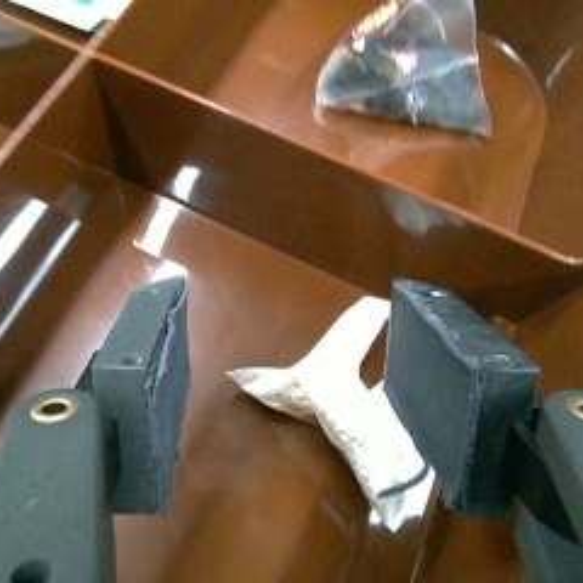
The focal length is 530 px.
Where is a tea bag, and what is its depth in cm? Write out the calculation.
Location: (402, 66)
Edges: (324, 68), (477, 68)
Size in pixels = 477 - 324 = 153 px
Physical size ≈ 4.8 cm
Depth = focal length × physical size / size in pixels = 530 × 4.8 / 153 = 16.6 cm
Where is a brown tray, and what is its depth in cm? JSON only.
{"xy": [137, 134], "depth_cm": 14.0}
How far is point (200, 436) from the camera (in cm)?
13.8
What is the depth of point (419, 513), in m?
0.134
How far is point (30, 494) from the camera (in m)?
0.051
